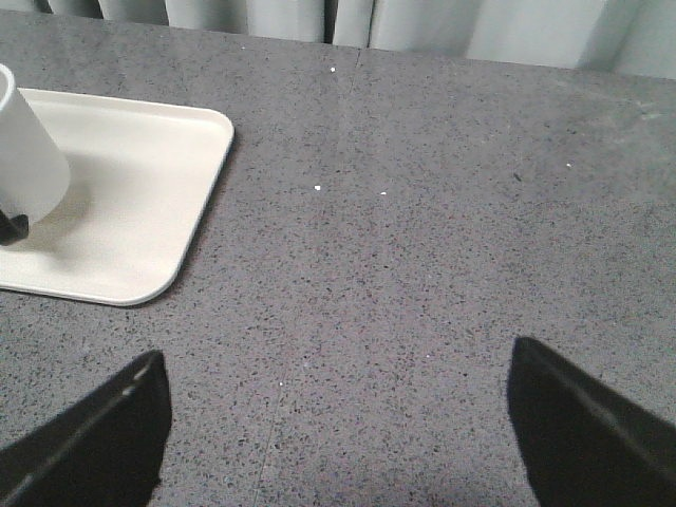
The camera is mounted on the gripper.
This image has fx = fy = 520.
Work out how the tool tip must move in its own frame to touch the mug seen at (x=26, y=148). 0.209 m to the left, 0.007 m up and 0.248 m forward.
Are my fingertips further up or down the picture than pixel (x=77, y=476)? Up.
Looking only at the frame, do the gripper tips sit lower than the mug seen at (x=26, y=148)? Yes.
